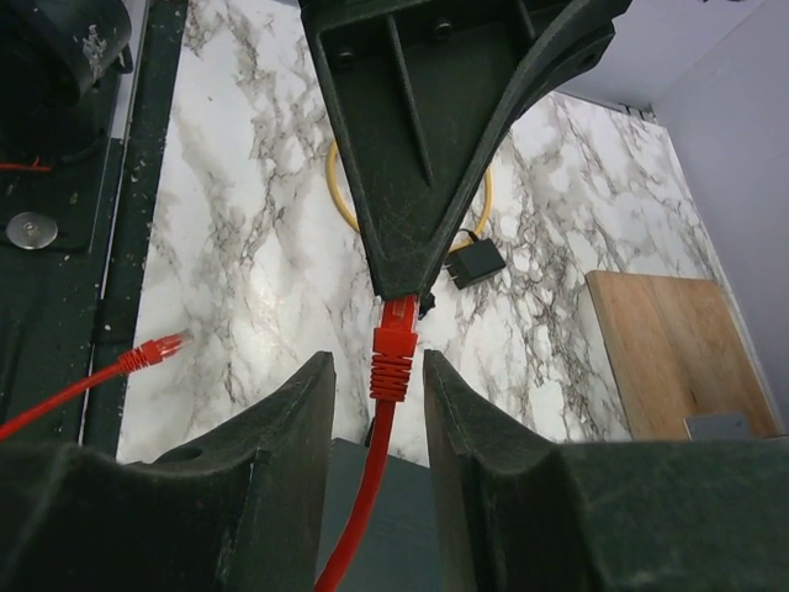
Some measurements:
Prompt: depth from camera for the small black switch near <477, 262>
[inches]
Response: 18.3 in, roughly.

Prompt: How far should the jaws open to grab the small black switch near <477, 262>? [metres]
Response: It's about 0.034 m across.

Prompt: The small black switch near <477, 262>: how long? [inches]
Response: Around 2.1 in, longest side.

